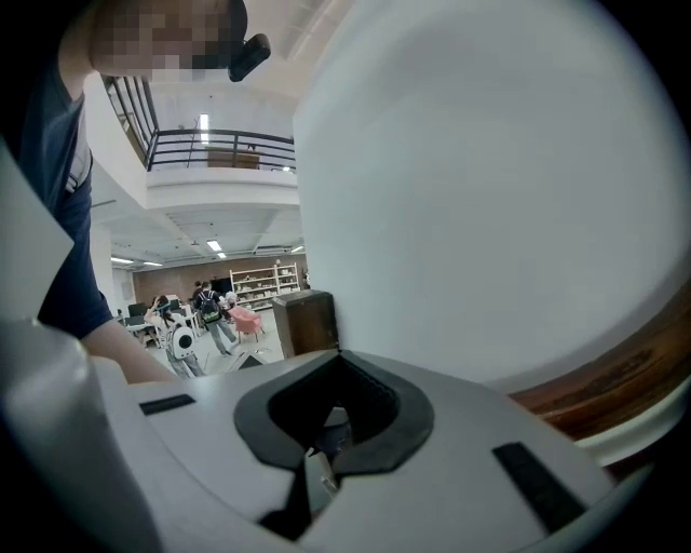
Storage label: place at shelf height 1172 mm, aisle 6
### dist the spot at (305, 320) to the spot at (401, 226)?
It's about 33.0 centimeters.

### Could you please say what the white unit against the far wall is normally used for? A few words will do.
Storing and displaying items

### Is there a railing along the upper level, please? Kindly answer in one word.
Yes

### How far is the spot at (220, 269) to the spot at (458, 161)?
Approximately 536.4 centimeters.

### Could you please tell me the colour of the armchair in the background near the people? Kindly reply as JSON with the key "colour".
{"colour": "pink"}

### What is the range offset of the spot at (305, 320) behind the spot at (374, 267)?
Just about 8.0 centimeters.

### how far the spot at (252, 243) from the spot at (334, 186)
Close to 421.7 centimeters.

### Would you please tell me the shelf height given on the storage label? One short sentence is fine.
The shelf height on the label is 1172 mm.

